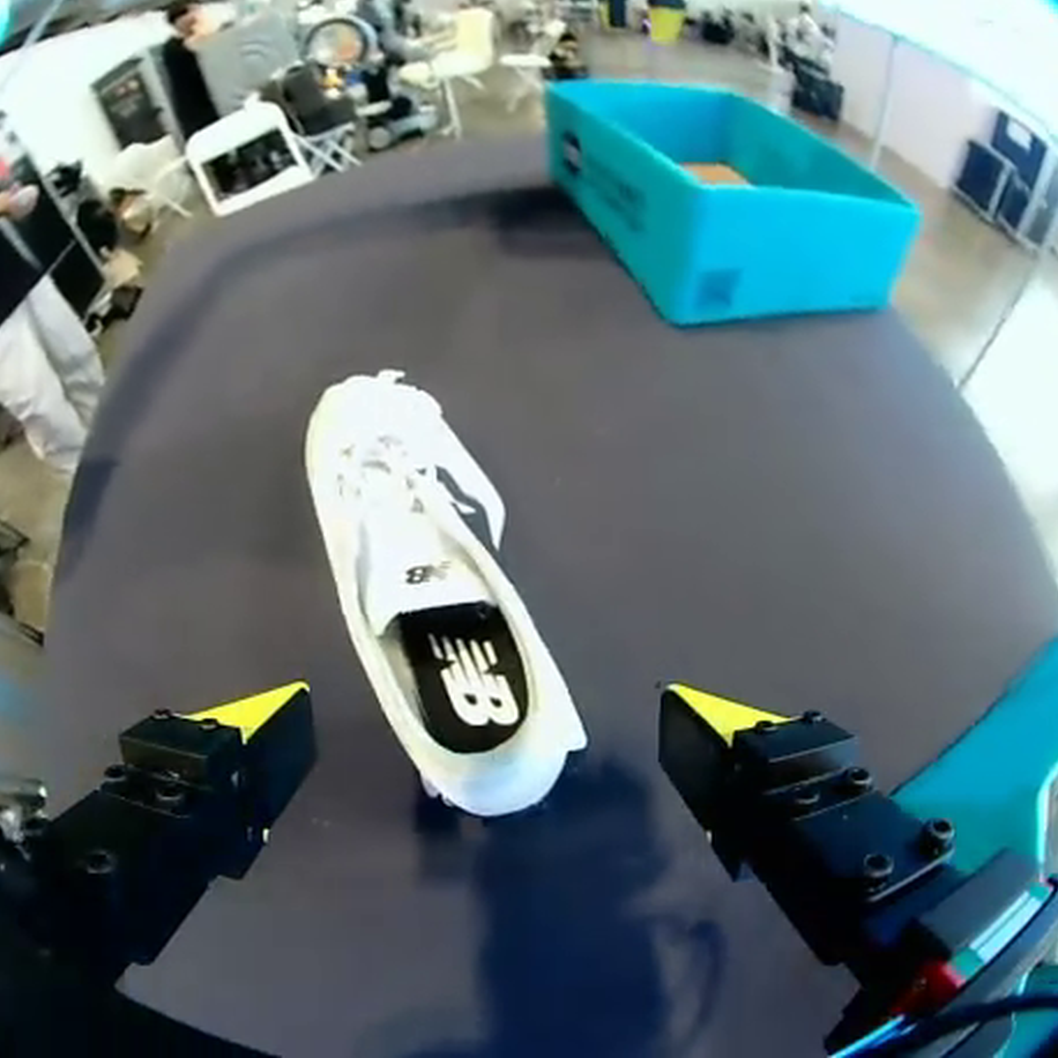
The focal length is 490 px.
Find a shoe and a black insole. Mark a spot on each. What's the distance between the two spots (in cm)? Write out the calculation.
Shoe: pixel (412, 507), depth ≈ 22.7 cm
Black insole: pixel (463, 680), depth ≈ 23.5 cm
Difference in the image plane ≈ 9.0 cm
Depth difference = 23.5 − 22.7 = 0.8 cm
Total distance = √(difference in the image plane² + depth difference²) = √(9.0² + 0.8²) = 9.0 cm
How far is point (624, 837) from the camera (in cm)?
22.1
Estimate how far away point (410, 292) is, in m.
0.45
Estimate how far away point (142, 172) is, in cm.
230.9
